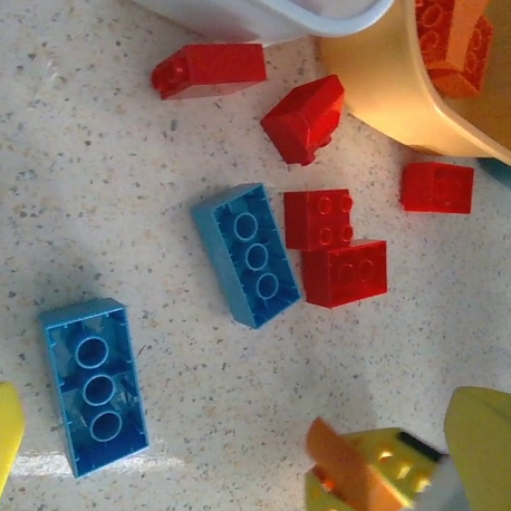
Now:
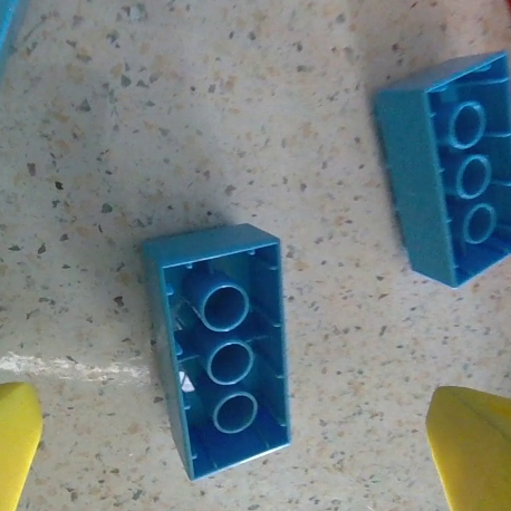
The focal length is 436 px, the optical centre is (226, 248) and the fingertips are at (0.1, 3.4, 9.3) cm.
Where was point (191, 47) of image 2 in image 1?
[65, 191]
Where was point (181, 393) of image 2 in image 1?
[64, 412]
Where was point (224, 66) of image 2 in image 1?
[88, 200]
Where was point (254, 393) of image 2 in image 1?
[119, 411]
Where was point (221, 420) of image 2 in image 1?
[96, 431]
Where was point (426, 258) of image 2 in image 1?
[238, 311]
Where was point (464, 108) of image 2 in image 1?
[242, 216]
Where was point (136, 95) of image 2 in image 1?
[30, 222]
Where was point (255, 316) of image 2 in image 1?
[118, 358]
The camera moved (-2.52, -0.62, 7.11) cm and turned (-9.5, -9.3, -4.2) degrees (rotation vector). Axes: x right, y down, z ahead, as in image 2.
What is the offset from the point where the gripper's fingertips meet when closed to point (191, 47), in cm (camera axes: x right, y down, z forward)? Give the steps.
In image 1: (65, 191)
Lens distortion: small
Without the rotation = (65, 191) rotated by (9.5, 9.3, 4.2) degrees = (144, 110)
Shift in y = 110 - 47 = 63 px
Pixels from centre = 110 - 248 = -138 px
Depth = (focal length * move down - pixels from centre * move ahead) / shift = (436 * (-0.62) - (-138) * 7.11) / 63 = (-270.32 - (-981.18)) / 63 = 710.86 / 63 = 11.3 cm
Right of the camera = (x - centre x) * depth / focal length = (191 - 226) * 11.3 / 436 = -0.9 cm
Down from the camera = (y - centre y) * depth / focal length = (47 - 248) * 11.3 / 436 = -5.2 cm
Offset = (right, down, depth) - fingertips = (-0.9, -5.2, 11.3) - (0.1, 3.4, 9.3) = (-1.0, -8.6, 2.0) cm
Between the fingers? no
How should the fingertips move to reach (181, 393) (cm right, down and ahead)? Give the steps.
In image 1: (64, 412)
Lens distortion: small
Without the rotation = (64, 412) rotated by (9.5, 9.3, 4.2) degrees = (138, 320)
Shift in y = 320 - 393 = -73 px
Pixels from centre = 320 - 248 = 72 px
Depth = (focal length * move down - pixels from centre * move ahead) / shift = (436 * (-0.62) - 72 * 7.11) / (-73) = (-270.32 - 511.92) / (-73) = -782.24 / (-73) = 10.7 cm
Right of the camera = (x - centre x) * depth / focal length = (181 - 226) * 10.7 / 436 = -1.1 cm
Down from the camera = (y - centre y) * depth / focal length = (393 - 248) * 10.7 / 436 = 3.6 cm
Offset = (right, down, depth) - fingertips = (-1.1, 3.6, 10.7) - (0.1, 3.4, 9.3) = (-1.2, 0.2, 1.4) cm
Between the fingers? maybe
